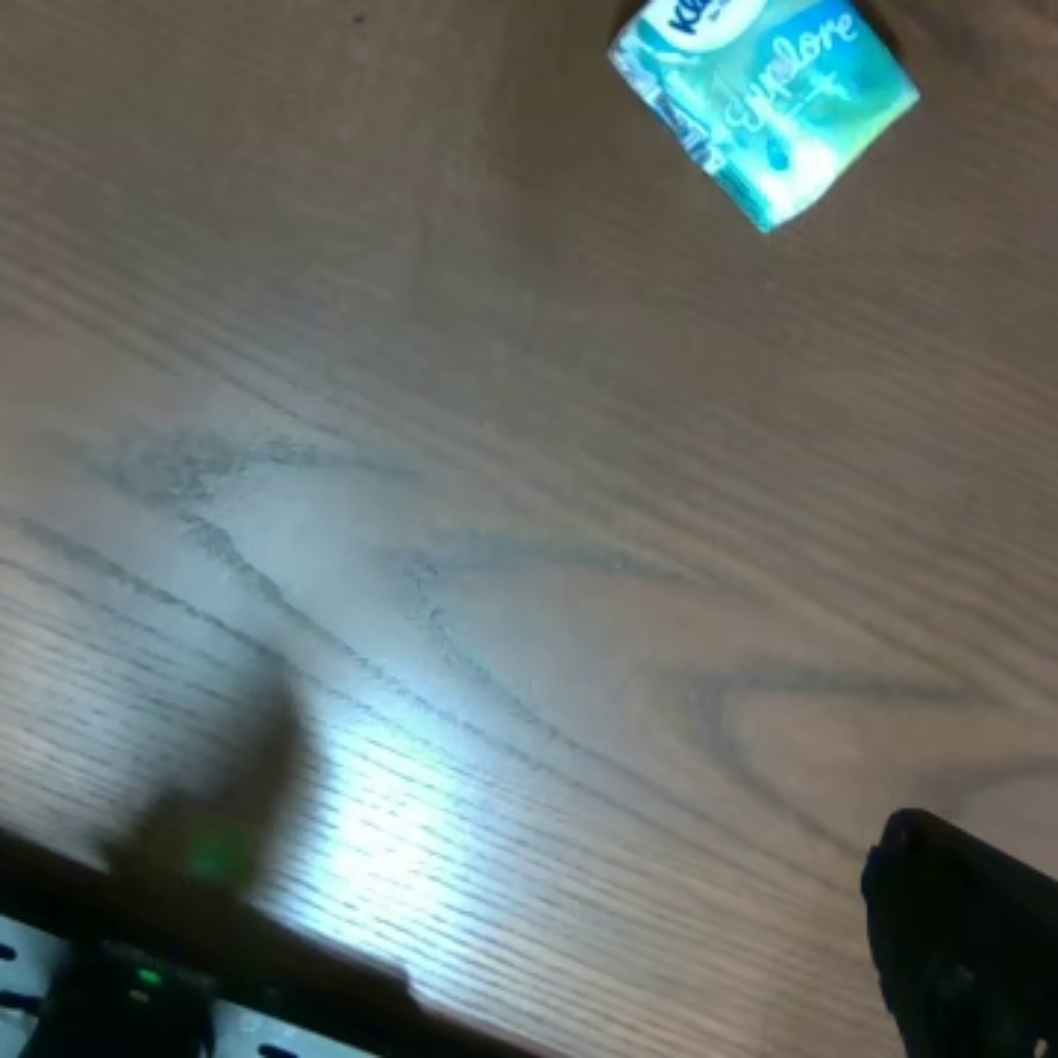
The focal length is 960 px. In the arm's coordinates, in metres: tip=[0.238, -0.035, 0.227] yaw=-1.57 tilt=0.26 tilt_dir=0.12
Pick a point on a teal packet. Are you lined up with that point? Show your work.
Teal packet: at (774, 83)
Spot straight below the gripper: (415, 490)
Gap right in the image: about 0.101 m
Gap up in the image: about 0.124 m
Image right, in the arm's axes = (cos(yaw), sin(yaw)) = (cos(-1.57), sin(-1.57)) = (0.001, -1.000)
Image up, in the arm's axes = (-sin(yaw), cos(yaw)) = (1.000, 0.001)
Move = gap right * image right + gap up * image up = 0.101 * (0.001, -1.000) + 0.124 * (1.000, 0.001) = (0.124, -0.101) m
New position = tip + move = (0.238, -0.035) + (0.124, -0.101) = (0.362, -0.136) m
Length of the move = sqrt(0.124^2 + (-0.101)^2) = 0.160 m
Lined up (within 0.02 m)? 0.160 >= 0.02, so no
